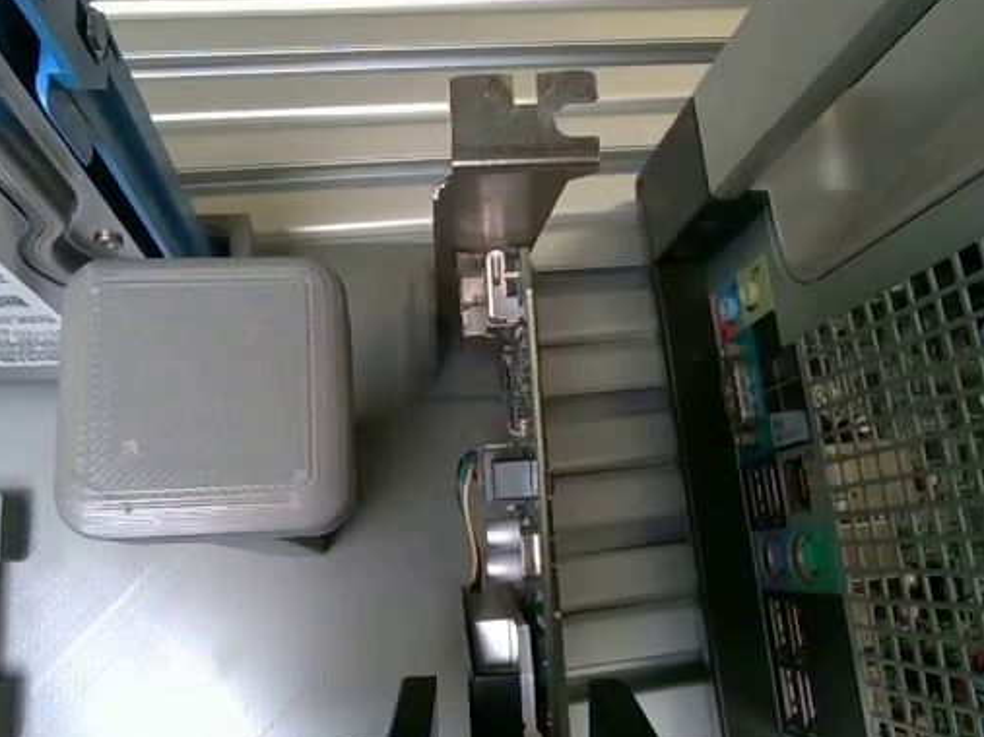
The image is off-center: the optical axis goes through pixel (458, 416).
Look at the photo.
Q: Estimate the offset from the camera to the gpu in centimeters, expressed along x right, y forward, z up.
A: (1.2, 13.5, -0.9)
